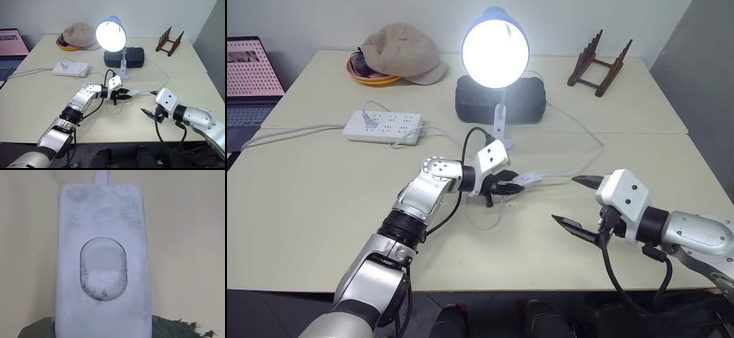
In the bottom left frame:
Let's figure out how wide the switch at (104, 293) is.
1.1 cm
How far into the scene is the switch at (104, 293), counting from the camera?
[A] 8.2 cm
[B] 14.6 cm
[A]
